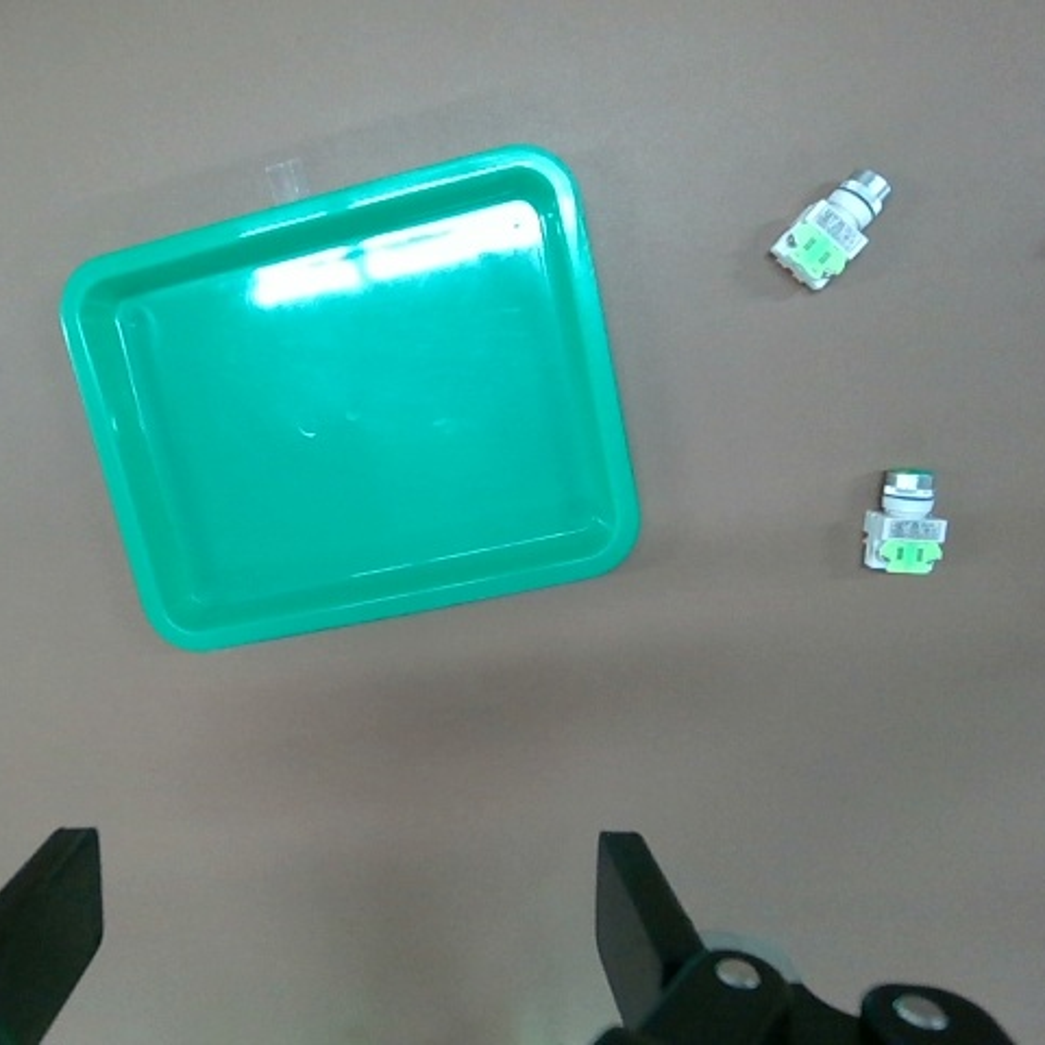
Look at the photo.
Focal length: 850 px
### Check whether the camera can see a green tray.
yes

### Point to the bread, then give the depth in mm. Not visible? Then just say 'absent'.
absent

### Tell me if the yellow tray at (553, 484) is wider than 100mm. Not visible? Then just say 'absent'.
absent

